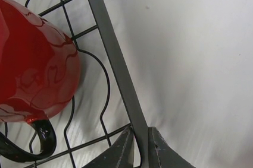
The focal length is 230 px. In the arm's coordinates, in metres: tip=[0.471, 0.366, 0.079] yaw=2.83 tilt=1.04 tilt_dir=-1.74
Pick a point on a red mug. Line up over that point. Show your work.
Red mug: at (10, 57)
Spot straight below the gripper: (141, 132)
Error right in the picture ≈ -0.066 m
Error up in the picture ≈ 0.041 m
Picture right, in the arm's axes = (cos(yaw), sin(yaw)) = (cos(2.83), sin(2.83)) = (-0.952, 0.307)
Picture up, in the arm's axes = (-sin(yaw), cos(yaw)) = (-0.307, -0.952)
Move = error right × picture right + error up × picture up = -0.066 × (-0.952, 0.307) + 0.041 × (-0.307, -0.952) = (0.050, -0.059) m
New position = tip + move = (0.471, 0.366) + (0.050, -0.059) = (0.521, 0.307) m
Distance to move = √(0.050² + (-0.059)²) = 0.077 m
Lined up to begin with (within 0.02 m)? 0.077 ≥ 0.02, so no
